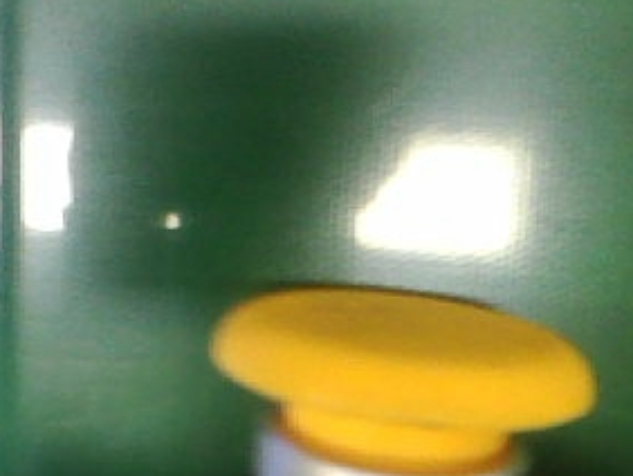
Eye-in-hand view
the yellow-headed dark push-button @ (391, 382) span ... 4.4 centimetres
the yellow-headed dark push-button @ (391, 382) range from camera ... 11.7 centimetres
